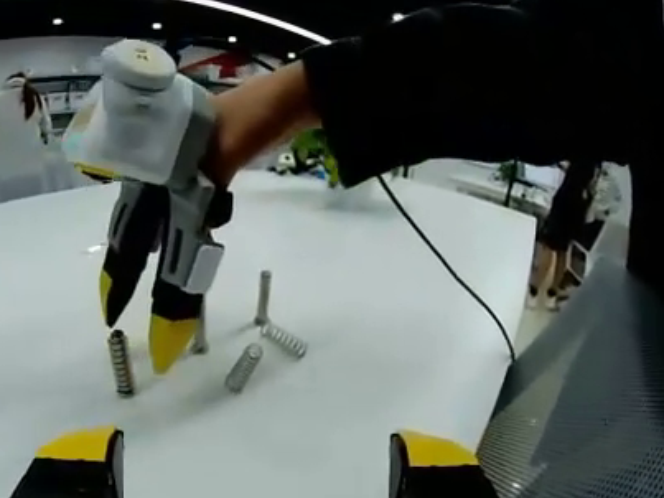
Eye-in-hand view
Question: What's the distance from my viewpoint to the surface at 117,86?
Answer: Depth: 5.0 inches.

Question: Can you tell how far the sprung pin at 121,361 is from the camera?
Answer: Somewhere near 8.2 inches.

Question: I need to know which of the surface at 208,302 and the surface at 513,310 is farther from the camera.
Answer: The surface at 513,310 sits farther back.

